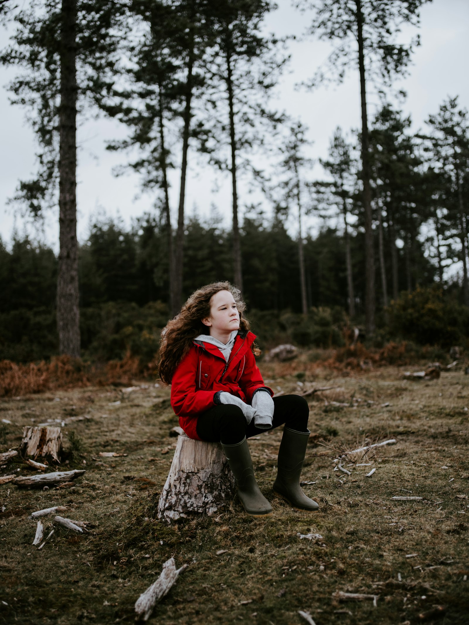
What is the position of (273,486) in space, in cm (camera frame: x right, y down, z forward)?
(29, 129, 318)

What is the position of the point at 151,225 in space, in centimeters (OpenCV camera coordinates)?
(-402, -425, 2080)

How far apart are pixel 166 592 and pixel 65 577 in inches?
25.3

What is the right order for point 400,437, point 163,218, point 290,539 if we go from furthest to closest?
point 163,218 → point 400,437 → point 290,539

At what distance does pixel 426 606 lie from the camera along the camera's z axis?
1.85 metres

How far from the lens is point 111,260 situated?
127ft

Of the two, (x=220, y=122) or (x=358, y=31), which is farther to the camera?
(x=220, y=122)

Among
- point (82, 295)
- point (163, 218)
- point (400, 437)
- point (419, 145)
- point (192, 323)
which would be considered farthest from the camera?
point (82, 295)

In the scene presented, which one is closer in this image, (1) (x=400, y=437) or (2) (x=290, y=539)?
(2) (x=290, y=539)

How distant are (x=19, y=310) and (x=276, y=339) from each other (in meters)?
11.4

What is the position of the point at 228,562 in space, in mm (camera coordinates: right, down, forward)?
(-32, 1385, 2367)

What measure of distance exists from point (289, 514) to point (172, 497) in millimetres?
792

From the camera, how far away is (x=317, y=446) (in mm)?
4535

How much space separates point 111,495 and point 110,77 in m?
10.5

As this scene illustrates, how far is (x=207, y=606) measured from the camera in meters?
2.02

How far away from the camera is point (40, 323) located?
1775 cm

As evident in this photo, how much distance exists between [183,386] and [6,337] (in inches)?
609

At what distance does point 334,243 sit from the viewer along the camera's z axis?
4775 centimetres

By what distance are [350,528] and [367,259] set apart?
43.2ft

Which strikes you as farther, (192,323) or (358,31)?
(358,31)

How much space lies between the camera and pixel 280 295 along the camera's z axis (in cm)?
4841

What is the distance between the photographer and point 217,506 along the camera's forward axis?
2.92 metres

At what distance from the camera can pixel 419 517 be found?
268cm
